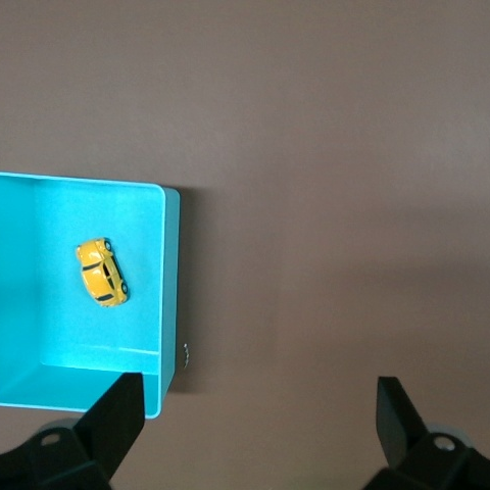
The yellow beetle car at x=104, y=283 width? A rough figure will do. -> Approximately 5 cm
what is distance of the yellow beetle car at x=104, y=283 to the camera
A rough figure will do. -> Approximately 59 cm
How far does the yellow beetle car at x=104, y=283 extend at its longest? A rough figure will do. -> Approximately 10 cm
